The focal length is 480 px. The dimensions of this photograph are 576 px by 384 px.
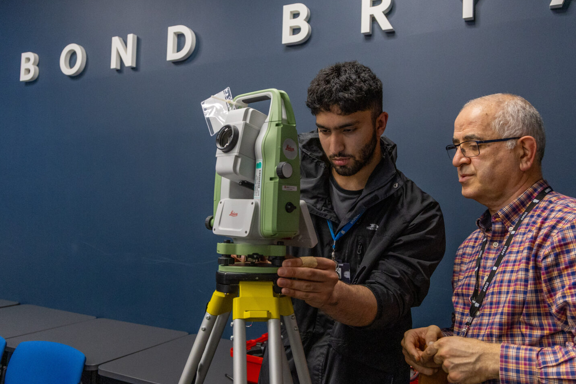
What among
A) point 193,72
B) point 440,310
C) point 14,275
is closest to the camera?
point 440,310

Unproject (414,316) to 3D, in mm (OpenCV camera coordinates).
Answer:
(615, 605, 2401)

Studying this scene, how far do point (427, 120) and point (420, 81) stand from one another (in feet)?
0.66

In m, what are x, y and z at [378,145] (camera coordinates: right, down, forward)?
(0.29, -0.15, 1.56)

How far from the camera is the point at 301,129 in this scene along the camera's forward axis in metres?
2.70

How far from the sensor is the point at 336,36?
2.61 meters

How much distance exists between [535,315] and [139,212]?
2.66 m

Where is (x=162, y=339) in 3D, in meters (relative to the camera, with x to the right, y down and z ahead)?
(-0.77, 0.89, 2.91)

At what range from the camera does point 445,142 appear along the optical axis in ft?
7.65

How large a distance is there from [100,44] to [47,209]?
136cm

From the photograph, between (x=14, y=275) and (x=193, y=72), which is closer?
(x=193, y=72)

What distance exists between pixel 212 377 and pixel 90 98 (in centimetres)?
228

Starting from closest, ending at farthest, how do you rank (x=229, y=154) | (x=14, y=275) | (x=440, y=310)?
1. (x=229, y=154)
2. (x=440, y=310)
3. (x=14, y=275)

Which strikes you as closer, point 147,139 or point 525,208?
point 525,208

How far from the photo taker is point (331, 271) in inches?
47.3

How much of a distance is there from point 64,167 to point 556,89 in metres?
3.27

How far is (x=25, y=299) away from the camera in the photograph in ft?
12.5

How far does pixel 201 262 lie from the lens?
9.95 feet

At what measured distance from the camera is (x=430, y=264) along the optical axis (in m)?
1.45

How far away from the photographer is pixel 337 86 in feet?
4.80

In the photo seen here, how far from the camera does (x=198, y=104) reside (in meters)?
3.07

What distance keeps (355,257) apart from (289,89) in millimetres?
1496

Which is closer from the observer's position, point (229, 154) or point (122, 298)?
point (229, 154)
